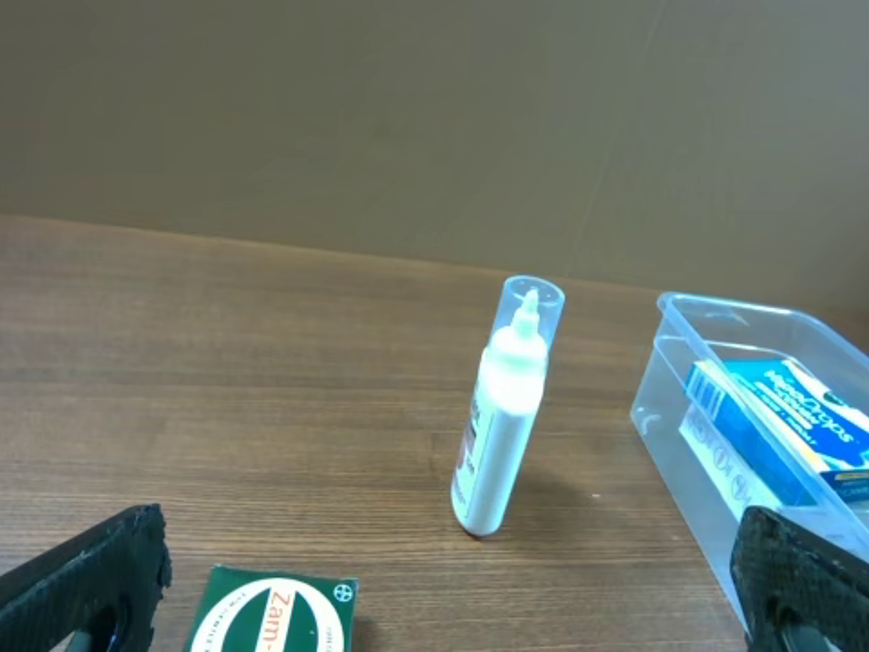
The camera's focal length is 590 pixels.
The lateral offset of the green pack at (268, 613) from the gripper fingertips is 7.1 centimeters left.
The arm's lateral step to align the jaws with the blue box at (860, 460) is 21.8 centimeters right.
The left-right offset of the white bottle at (515, 359) with respect to the end effector is 2.9 centimeters right.
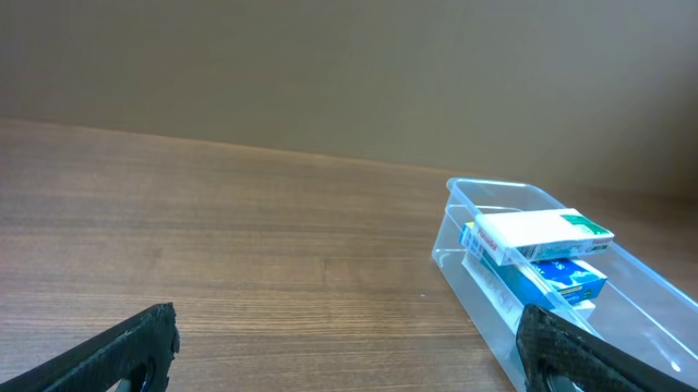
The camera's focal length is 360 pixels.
The lateral offset of the container at (644, 316) from the gripper fingertips is 25.6 centimeters right.
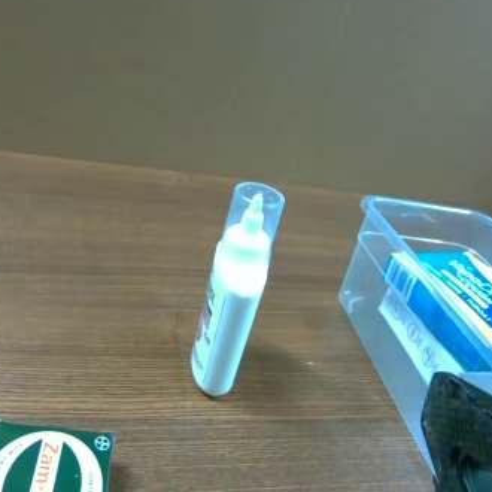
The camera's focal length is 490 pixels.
The lateral offset of the white bottle at (243, 251) from the gripper fingertips is 2.9 centimeters right.
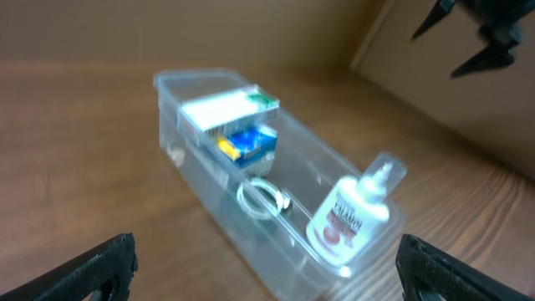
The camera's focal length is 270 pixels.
The lateral offset of the container at (296, 274) from the gripper fingertips is 2.5 centimeters right.
